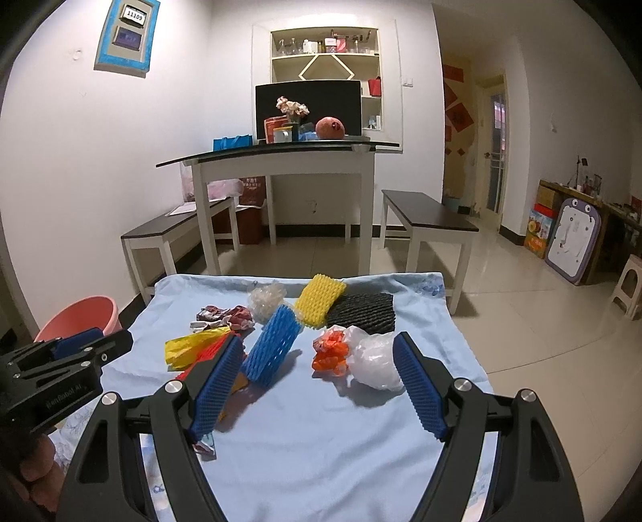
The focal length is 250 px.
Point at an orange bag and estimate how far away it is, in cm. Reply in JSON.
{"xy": [331, 349], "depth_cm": 25.7}
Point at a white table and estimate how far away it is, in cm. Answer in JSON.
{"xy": [281, 161], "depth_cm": 73.8}
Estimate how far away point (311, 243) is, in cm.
193.9
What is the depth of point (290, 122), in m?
1.372
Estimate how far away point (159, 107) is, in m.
1.025
